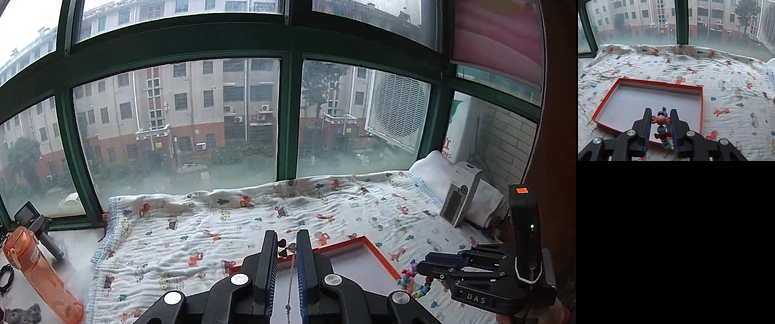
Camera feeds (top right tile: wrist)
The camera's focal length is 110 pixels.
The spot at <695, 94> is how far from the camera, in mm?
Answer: 360 millimetres
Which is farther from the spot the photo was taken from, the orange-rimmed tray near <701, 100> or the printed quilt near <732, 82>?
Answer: The printed quilt
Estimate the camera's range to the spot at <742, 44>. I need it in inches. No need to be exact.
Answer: 20 inches
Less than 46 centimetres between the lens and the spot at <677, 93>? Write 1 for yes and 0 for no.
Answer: 1
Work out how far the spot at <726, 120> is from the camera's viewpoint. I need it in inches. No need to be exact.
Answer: 11 inches
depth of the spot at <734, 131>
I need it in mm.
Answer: 259 millimetres
